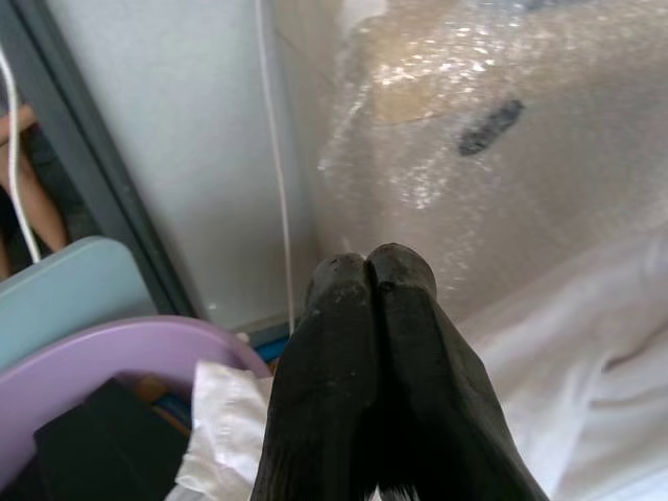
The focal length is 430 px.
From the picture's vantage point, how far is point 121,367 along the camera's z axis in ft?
1.406

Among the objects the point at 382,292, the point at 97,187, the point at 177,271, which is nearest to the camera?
the point at 382,292

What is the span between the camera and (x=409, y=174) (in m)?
0.286

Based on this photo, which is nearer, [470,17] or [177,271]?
[470,17]

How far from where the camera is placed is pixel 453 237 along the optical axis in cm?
32.0

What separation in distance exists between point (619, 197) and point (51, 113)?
719 millimetres

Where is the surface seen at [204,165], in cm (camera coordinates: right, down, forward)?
(-24.6, -15.4, 77.9)

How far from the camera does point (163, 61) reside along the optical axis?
667 mm

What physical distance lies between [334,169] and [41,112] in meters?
0.536

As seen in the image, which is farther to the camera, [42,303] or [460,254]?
[42,303]

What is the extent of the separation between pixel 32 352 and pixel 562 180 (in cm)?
49.1

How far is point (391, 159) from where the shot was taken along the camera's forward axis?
282 millimetres

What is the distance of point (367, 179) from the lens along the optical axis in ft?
0.993

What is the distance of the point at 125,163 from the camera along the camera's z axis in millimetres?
743

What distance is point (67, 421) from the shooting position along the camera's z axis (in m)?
0.409

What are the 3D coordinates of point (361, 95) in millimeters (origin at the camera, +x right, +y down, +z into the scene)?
(15, -97, 268)

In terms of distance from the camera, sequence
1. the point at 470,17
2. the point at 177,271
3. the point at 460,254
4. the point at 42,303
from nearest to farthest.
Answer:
the point at 470,17 → the point at 460,254 → the point at 42,303 → the point at 177,271

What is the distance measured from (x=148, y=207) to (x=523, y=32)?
0.720 metres

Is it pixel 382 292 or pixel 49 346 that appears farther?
pixel 49 346

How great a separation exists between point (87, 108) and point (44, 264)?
1.177 feet

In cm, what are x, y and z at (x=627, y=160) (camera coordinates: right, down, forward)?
(21.8, -6.7, 31.7)

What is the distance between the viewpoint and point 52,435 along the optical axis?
0.399 m

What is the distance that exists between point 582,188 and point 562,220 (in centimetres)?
2.8
